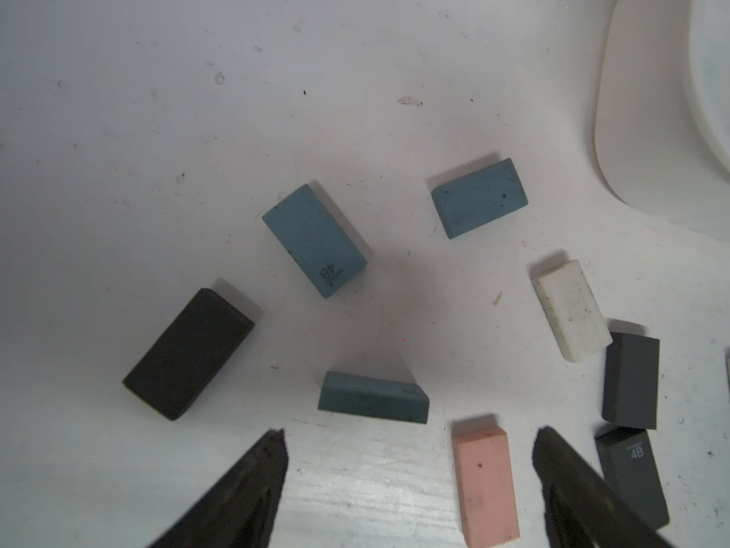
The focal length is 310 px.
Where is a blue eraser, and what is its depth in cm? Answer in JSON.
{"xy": [372, 397], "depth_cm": 12.1}
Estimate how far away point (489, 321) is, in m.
0.157
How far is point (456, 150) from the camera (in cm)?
16.3
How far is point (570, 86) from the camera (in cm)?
17.9
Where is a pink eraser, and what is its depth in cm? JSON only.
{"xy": [486, 484], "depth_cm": 14.1}
